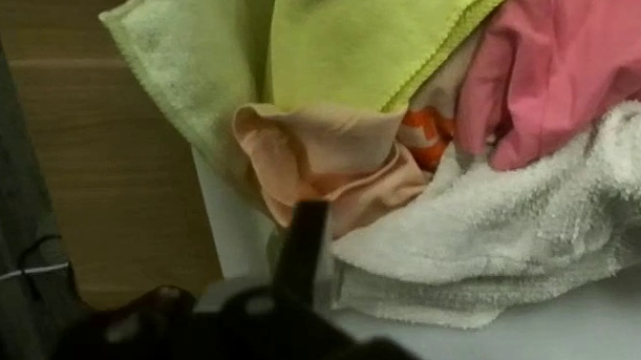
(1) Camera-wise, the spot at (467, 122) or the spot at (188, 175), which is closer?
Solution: spot at (467, 122)
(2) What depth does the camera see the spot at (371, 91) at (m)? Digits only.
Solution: 0.317
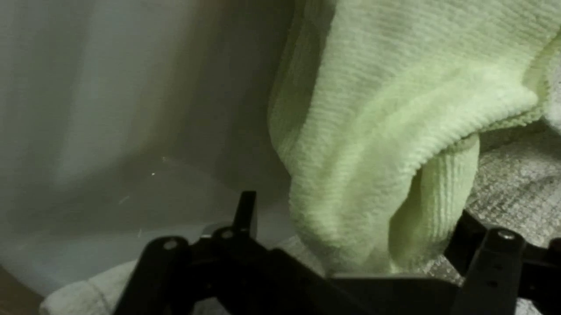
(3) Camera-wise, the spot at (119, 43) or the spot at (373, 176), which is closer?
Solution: spot at (373, 176)
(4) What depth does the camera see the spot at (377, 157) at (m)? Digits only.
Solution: 0.105
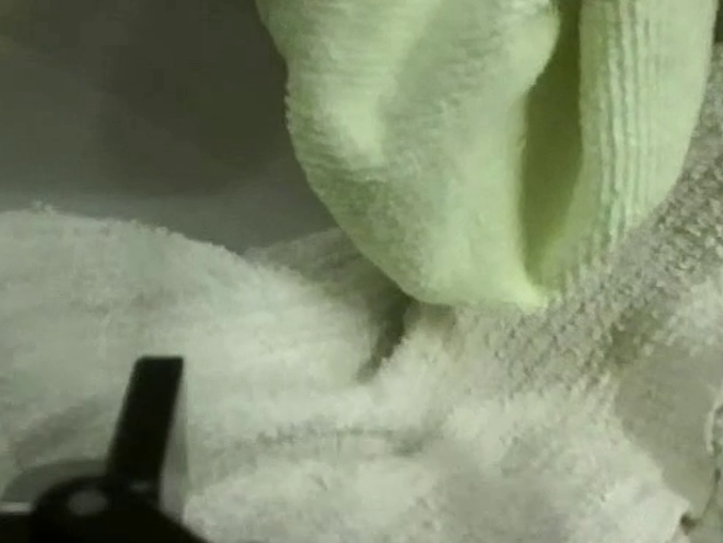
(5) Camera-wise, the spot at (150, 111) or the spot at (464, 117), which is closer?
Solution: spot at (464, 117)
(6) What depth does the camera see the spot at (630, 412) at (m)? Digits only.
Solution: 0.227
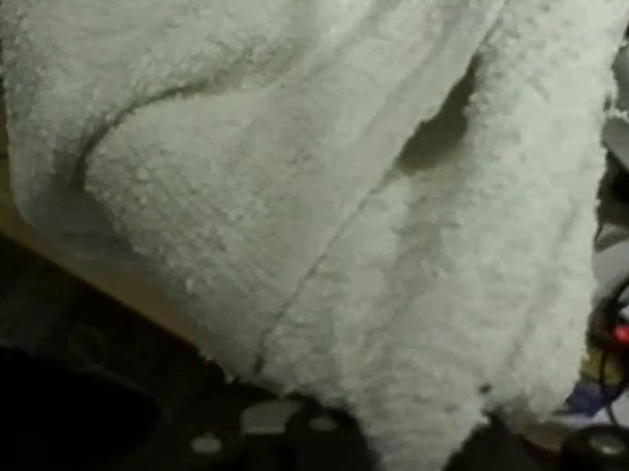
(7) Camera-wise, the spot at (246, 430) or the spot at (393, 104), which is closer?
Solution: spot at (246, 430)
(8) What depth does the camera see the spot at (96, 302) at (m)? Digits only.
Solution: 2.149
